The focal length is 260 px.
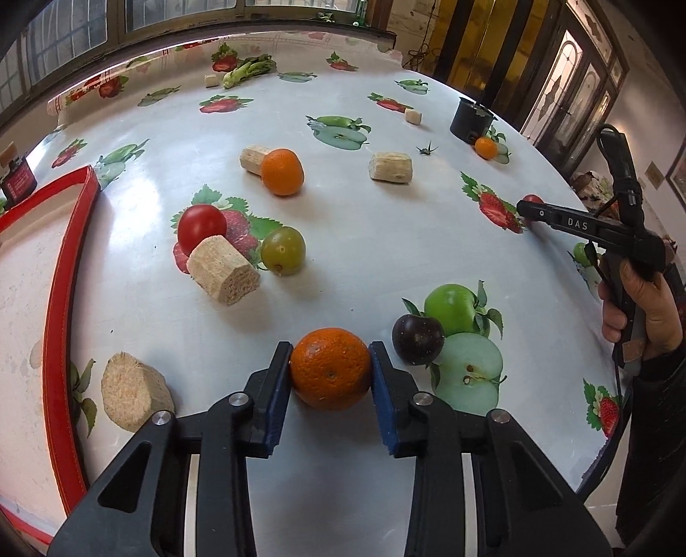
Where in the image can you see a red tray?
[64, 274]

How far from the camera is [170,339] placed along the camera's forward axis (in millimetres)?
123

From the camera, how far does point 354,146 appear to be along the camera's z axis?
25.0 centimetres

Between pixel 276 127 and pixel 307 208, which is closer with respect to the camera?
pixel 307 208

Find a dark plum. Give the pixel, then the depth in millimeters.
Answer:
[417,339], 122 millimeters

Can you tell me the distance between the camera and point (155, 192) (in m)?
0.180

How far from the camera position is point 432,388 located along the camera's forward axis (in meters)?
0.130

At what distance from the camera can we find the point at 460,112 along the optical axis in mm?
303

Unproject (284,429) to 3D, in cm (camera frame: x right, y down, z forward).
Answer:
(-2.1, 7.0, 11.0)

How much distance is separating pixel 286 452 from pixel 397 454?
63mm

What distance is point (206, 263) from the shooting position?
12.4cm

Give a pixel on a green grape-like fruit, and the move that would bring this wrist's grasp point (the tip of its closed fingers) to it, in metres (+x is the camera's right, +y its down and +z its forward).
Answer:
(283, 250), offset (-0.025, -0.051, 0.009)

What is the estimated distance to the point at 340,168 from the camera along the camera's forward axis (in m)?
0.222

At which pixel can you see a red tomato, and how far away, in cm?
(200,223), 13.7 cm

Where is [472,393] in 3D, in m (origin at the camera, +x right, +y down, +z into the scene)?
(0.085, 0.067, 0.130)

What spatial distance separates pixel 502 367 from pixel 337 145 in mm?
245

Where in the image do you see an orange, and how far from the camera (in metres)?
(328, 372), 0.097 metres

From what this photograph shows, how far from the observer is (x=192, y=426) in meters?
0.067

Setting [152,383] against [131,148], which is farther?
[131,148]

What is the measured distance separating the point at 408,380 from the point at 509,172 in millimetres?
376

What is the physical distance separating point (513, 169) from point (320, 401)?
0.417 m

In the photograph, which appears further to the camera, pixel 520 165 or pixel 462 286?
pixel 520 165
